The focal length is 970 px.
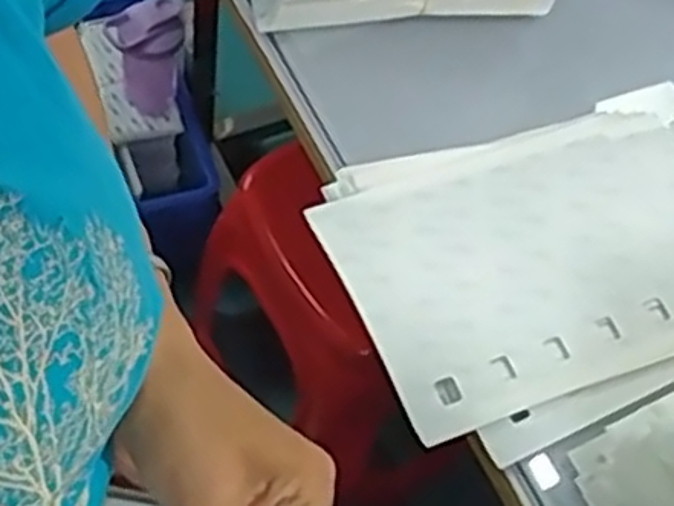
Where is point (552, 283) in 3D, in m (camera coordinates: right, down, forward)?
(0.131, 0.018, 0.615)

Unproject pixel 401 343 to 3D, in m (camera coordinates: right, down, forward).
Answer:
(0.036, 0.052, 0.578)

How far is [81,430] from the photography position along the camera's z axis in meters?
0.282

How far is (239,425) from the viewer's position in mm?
350

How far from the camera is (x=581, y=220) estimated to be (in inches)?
25.14

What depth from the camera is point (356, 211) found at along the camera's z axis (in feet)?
2.022

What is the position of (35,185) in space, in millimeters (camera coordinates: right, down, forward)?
(-82, -18, 260)

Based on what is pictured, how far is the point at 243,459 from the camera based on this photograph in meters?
0.344

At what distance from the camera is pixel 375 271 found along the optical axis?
0.601 m

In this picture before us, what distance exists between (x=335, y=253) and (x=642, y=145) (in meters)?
0.232

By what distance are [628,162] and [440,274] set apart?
0.161 meters

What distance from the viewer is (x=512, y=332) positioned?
0.597 meters

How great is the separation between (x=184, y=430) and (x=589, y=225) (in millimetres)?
375

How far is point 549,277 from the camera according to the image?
2.023 feet

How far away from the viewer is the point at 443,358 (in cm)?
58.2

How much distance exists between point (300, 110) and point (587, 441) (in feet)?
0.958

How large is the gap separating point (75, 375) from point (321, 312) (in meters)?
0.691
